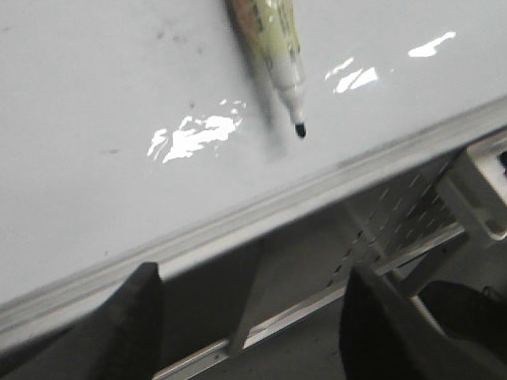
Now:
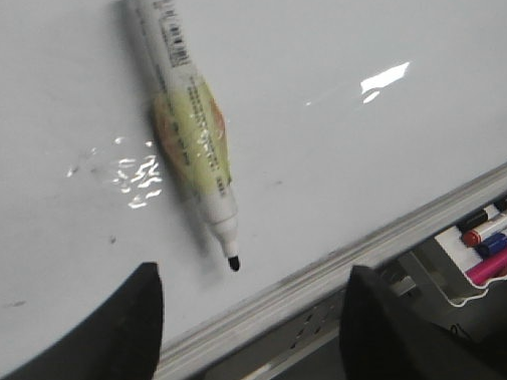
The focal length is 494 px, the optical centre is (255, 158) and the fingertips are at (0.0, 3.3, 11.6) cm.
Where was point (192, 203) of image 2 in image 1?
[261, 77]
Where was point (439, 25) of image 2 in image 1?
out of view
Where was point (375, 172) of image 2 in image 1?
[432, 69]
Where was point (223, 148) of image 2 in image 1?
[292, 20]
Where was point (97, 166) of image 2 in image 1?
[179, 34]
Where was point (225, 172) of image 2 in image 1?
[295, 40]
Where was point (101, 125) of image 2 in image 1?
out of view
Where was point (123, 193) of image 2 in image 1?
[201, 62]
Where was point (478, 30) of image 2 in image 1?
out of view
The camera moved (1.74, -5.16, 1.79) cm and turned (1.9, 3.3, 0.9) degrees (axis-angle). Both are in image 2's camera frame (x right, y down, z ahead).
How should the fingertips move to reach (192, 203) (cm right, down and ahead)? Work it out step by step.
Same point in image 1: (261, 77)
Lens distortion: small
Without the rotation = (261, 77) rotated by (-1.9, -3.3, -0.9) degrees = (231, 94)
Parallax in y = 94 - 203 = -109 px
Pixels from centre = 94 - 158 = -64 px
Depth = (focal length * move down - pixels from centre * move ahead) / parallax = (494 * (-5.16) - (-64) * 1.79) / (-109) = (-2549.04 - (-114.56)) / (-109) = -2434.48 / (-109) = 22.3 cm
Right of the camera = (x - centre x) * depth / focal length = (192 - 255) * 22.3 / 494 = -2.8 cm
Down from the camera = (y - centre y) * depth / focal length = (203 - 158) * 22.3 / 494 = 2.0 cm
From the fingertips = (right, down, depth) - fingertips = (-2.8, 2.0, 22.3) - (0.0, 3.3, 11.6) = (-2.8, -1.3, 10.7) cm
If I closed now, would that point be between the fingertips? no
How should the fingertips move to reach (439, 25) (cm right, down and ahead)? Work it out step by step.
Same point in image 1: out of view, so can't triangulate
Depth by eye: about 29.7 cm
Right of the camera: about 10.9 cm
Down from the camera: about -7.9 cm
From the fingertips = (right, down, depth) - fingertips = (10.9, -7.9, 29.7) - (0.0, 3.3, 11.6) = (10.9, -11.2, 18.1) cm
If I closed now, would that point be between the fingertips? no
